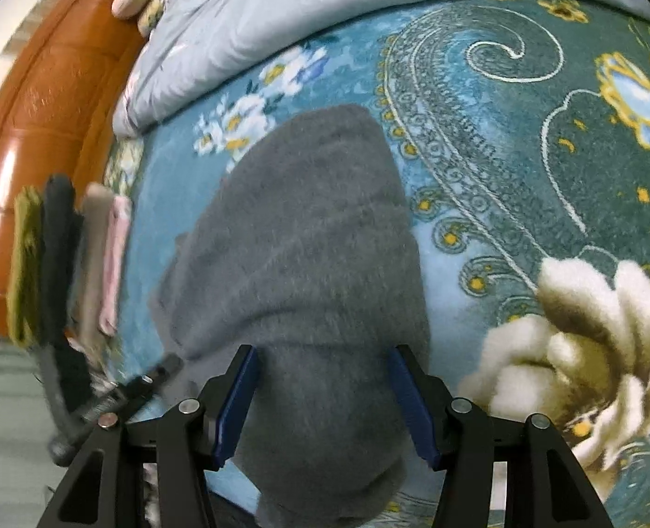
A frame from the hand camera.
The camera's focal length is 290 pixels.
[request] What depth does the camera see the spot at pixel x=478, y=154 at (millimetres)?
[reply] 138 mm.
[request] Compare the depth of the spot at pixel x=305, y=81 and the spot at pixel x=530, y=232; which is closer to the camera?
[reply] The spot at pixel x=530, y=232.
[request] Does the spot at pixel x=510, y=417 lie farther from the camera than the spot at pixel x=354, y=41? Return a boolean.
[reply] False
